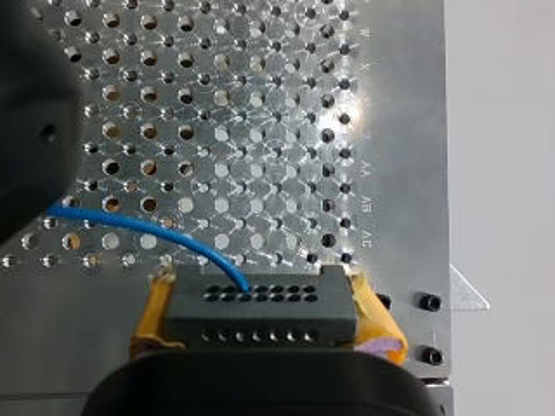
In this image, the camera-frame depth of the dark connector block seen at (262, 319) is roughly 10.8 centimeters.
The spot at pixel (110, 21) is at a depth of 28.3 centimeters.
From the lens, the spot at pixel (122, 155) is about 27.9 centimeters away.
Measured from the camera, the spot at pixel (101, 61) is 28.0 centimeters away.
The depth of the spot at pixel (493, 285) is 33.1 centimeters.
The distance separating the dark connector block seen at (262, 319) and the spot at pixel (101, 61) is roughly 22.0 centimeters.
